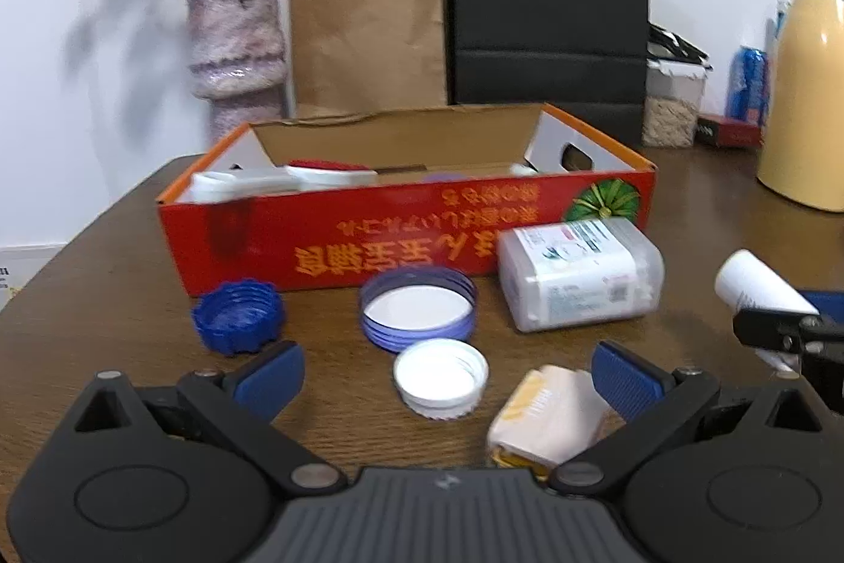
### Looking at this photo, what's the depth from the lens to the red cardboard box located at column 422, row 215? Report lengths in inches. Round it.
11 inches.

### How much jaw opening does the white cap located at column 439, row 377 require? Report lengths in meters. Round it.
0.04 meters.

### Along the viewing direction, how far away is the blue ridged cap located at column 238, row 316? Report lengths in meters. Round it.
0.24 meters.

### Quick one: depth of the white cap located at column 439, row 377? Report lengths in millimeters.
193 millimeters.

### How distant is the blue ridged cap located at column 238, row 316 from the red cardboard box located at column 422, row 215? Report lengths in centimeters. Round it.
12 centimeters.

